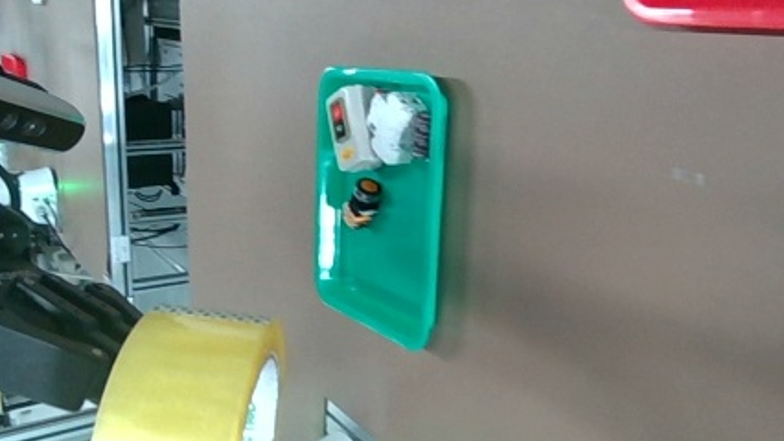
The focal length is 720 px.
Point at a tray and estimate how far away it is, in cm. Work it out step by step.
Location: (374, 271)
Edge pixels: (371, 327), (384, 70)
Size in the image = sqrt((384 - 371)^2 + (327 - 70)^2) = 257 px
Physical size: about 33.0 cm
Depth = focal length * physical size / size in the image = 720 * 33.0 / 257 = 92.5 cm
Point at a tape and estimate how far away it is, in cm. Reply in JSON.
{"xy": [186, 419], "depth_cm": 27.4}
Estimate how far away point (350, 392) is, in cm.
107.7
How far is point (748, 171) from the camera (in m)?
0.549
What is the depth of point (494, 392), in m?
0.818
